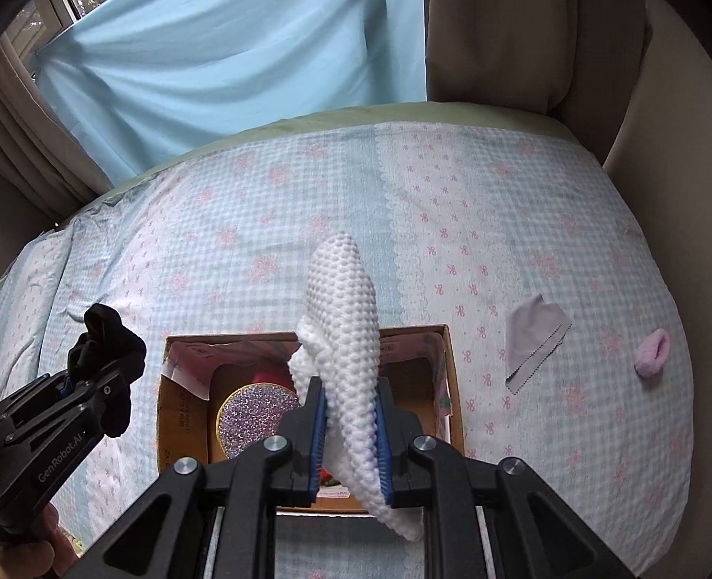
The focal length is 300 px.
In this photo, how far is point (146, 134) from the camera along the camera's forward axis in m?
0.750

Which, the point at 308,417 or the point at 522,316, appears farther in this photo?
the point at 522,316

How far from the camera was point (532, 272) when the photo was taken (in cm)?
36.5

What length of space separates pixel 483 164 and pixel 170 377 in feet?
1.917

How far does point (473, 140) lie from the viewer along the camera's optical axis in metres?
0.494

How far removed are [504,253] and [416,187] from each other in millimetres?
174

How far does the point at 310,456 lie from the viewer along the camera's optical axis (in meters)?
0.073

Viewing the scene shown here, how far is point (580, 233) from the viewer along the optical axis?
1.239ft

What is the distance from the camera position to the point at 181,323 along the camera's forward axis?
16.01 inches

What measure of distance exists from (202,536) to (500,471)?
0.083m

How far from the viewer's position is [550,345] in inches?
12.44

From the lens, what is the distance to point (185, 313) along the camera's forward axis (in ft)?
1.360

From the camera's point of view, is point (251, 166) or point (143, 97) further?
point (143, 97)

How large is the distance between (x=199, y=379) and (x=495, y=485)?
360 millimetres

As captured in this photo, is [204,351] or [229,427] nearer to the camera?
[229,427]

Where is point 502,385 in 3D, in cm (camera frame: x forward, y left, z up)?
(30.9, -17.8, -11.2)

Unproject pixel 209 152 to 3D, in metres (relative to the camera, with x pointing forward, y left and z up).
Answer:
(0.595, 0.349, 0.340)

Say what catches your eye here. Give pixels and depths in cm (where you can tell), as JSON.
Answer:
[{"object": "black sock", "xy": [106, 330], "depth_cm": 12.6}, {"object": "grey cloth", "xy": [532, 334], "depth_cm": 32.6}, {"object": "white bumpy cloth", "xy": [346, 330], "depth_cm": 11.5}, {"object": "blue checked sheet", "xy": [250, 234], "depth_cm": 45.9}, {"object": "glittery round lid", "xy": [255, 416], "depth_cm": 27.2}, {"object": "pink fuzzy sock", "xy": [652, 354]}]
